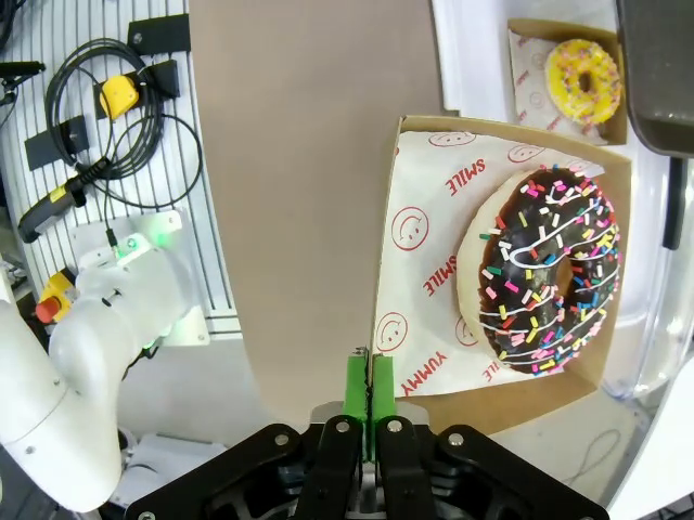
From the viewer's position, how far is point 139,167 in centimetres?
53.5

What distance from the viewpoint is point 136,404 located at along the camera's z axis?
1.699 metres

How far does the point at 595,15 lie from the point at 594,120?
0.438 ft

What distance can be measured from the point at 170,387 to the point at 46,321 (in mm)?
1236

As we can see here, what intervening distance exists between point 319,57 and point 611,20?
343mm

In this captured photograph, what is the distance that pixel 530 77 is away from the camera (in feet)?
1.133

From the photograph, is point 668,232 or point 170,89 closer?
point 668,232

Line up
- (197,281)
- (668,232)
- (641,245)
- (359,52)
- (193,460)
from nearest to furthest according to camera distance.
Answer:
(668,232) → (359,52) → (641,245) → (197,281) → (193,460)

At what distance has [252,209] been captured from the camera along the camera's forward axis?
0.419 metres

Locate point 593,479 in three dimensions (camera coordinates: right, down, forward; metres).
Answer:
(1.495, 1.274, 1.807)

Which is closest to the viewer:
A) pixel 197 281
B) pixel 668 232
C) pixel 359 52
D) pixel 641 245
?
pixel 668 232

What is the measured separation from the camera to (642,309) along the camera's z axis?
439 millimetres

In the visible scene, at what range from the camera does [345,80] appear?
367 millimetres

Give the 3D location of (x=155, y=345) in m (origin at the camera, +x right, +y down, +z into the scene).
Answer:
(-0.344, 0.135, 0.639)

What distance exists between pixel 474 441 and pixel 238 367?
64.29 inches

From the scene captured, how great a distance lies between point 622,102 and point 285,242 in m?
0.414

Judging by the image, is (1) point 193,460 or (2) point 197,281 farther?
(1) point 193,460

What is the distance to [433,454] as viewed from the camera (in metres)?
0.092

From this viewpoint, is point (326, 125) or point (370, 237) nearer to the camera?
point (326, 125)

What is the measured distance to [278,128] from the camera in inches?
15.19

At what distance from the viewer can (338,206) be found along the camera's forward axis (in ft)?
1.365

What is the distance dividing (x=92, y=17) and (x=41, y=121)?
0.201 metres

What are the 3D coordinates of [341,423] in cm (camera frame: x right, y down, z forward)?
(-0.2, 4.2, 10.2)
